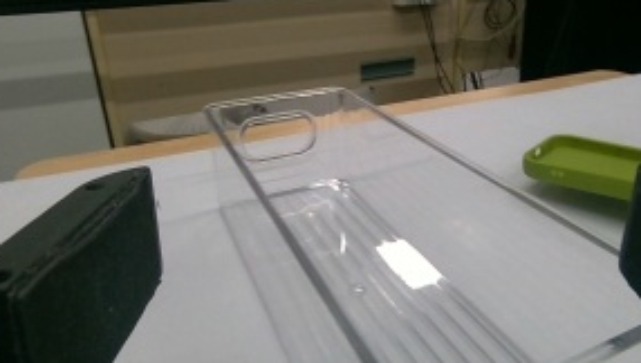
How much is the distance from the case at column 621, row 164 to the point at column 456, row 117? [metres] Somewhere around 0.171 m.
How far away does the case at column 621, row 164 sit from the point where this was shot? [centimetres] Depth: 35.6 cm.
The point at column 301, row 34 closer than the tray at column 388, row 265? No.
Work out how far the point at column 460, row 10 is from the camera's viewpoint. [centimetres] Estimated at 167.8 cm.
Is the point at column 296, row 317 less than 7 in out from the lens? No.
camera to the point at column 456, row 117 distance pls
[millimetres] I'd say 493 mm.
